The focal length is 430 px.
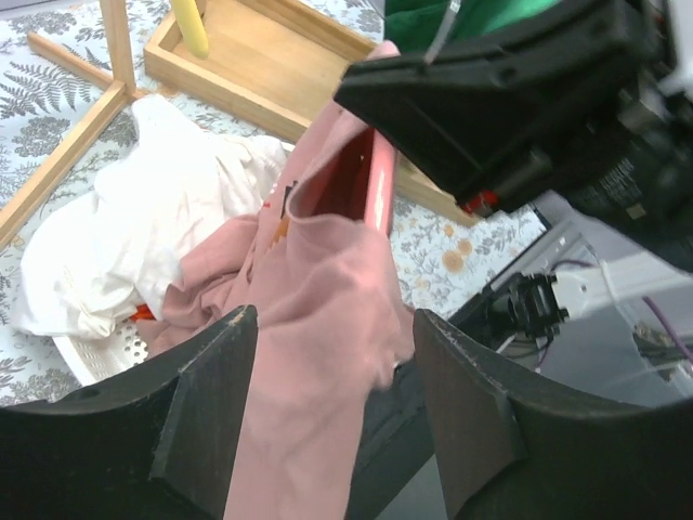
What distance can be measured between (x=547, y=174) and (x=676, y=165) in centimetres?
5.3

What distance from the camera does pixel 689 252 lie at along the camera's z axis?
20.3cm

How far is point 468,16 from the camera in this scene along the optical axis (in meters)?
0.42

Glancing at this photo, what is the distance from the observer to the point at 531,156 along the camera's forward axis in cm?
17.9

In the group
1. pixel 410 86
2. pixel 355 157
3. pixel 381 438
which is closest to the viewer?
pixel 410 86

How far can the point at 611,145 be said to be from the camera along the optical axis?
0.16m

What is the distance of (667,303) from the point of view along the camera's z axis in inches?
29.99

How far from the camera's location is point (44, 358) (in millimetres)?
463

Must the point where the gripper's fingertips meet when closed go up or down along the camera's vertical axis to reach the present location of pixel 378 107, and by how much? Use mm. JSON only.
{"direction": "up", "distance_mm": 93}

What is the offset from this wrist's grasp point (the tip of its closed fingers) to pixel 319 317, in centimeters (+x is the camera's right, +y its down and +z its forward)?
(-0.7, 0.8, 5.2)

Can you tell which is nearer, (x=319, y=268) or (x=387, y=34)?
(x=319, y=268)

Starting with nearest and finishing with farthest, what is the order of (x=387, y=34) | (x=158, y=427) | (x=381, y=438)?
(x=158, y=427) → (x=387, y=34) → (x=381, y=438)

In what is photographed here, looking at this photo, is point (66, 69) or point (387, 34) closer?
point (387, 34)

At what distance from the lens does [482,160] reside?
0.20 m

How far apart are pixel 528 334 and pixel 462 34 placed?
39.2 centimetres

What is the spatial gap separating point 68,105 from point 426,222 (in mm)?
548

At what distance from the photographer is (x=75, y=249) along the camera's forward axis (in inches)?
16.91

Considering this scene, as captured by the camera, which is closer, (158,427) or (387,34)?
(158,427)

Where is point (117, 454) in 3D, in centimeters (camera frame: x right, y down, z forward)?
(-3.0, 2.6, 5.6)

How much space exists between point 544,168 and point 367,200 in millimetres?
78

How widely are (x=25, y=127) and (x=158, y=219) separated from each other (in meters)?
0.28

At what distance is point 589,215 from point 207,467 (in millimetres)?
201

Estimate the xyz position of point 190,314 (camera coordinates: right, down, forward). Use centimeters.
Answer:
(-15.8, 5.4, 45.3)

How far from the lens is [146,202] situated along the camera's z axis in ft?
1.38

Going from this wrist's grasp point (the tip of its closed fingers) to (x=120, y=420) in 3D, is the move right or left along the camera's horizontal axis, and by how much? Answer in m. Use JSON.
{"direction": "left", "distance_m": 0.028}

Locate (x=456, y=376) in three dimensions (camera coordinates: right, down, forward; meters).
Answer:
(0.026, 0.025, 0.095)

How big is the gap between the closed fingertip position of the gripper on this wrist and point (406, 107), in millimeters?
107
